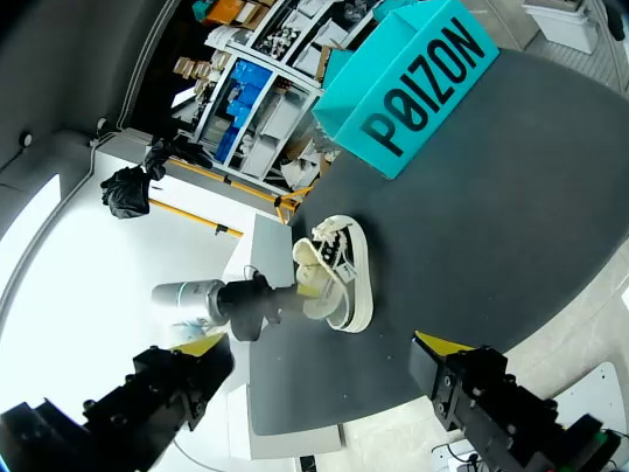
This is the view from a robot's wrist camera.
1. Which is the closer of the two, point (x=156, y=208) or point (x=500, y=165)?
point (x=500, y=165)
2. Point (x=299, y=50) farther than point (x=250, y=295) by in centimetres?
134.2cm
3. What's the camera depth reading for point (x=222, y=99) in centimetres?
217.1cm
4. which of point (x=363, y=346) and point (x=330, y=340) does the camera see from farther away
point (x=330, y=340)
5. How far apart are point (x=222, y=99) and point (x=299, y=50) in real space, point to point in centimetres?
95.0cm
